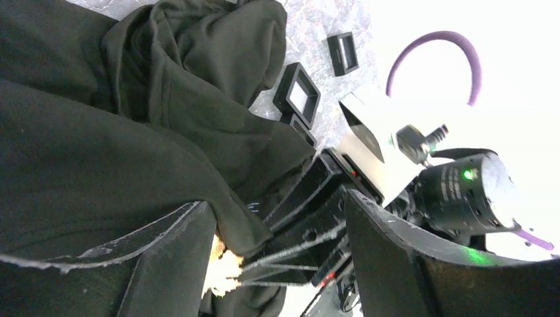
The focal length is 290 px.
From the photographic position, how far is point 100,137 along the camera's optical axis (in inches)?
5.52

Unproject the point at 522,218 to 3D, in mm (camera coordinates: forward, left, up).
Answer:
(213, -180, -45)

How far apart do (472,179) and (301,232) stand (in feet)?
0.419

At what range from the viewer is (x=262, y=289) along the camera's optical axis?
25.4cm

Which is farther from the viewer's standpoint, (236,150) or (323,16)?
(323,16)

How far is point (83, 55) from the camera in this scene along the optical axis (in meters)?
0.188

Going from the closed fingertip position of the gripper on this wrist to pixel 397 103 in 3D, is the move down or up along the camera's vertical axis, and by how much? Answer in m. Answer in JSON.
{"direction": "up", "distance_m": 0.051}

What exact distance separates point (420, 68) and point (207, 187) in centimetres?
67.6

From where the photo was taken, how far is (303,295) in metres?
0.420

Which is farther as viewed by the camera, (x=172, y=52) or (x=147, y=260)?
(x=172, y=52)

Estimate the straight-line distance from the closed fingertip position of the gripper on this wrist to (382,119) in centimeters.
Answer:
7.3

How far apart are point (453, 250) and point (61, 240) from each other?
0.519 ft

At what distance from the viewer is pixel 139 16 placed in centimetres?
20.7

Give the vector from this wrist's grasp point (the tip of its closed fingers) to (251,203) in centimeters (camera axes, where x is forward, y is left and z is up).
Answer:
(14.4, 3.2, -2.7)

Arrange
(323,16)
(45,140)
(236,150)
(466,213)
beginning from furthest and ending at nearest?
(323,16) → (236,150) → (466,213) → (45,140)

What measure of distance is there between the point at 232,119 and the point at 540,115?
0.650m

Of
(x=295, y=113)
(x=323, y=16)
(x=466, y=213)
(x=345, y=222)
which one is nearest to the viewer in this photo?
(x=345, y=222)

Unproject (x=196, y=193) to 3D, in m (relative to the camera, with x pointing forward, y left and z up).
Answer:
(0.146, 0.045, -0.017)

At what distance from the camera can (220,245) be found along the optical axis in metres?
0.181

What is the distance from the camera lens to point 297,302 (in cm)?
40.7

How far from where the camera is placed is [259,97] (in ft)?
1.162

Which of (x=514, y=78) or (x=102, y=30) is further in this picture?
(x=514, y=78)

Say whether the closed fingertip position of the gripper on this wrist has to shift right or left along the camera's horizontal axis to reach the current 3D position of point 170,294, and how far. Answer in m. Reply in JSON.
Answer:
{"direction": "left", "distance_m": 0.033}

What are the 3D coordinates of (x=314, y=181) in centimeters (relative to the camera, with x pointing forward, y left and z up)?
(20.7, -2.2, -1.6)

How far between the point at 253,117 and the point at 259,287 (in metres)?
0.163

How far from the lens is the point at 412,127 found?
0.524 ft

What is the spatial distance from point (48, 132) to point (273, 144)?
212mm
